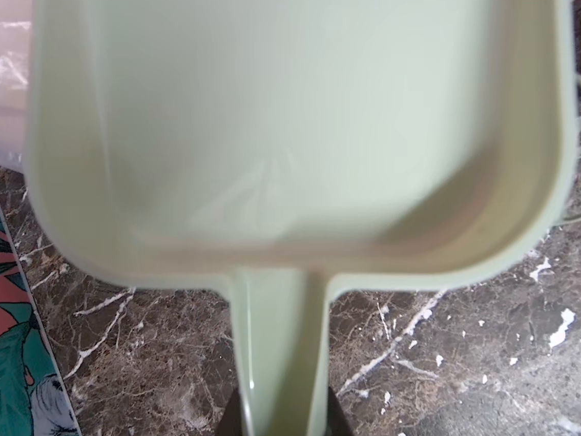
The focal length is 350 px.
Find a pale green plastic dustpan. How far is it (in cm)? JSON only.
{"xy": [304, 86], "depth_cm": 9.1}
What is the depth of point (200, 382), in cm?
36.4
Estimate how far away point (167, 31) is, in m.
0.096
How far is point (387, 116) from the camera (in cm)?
8.8
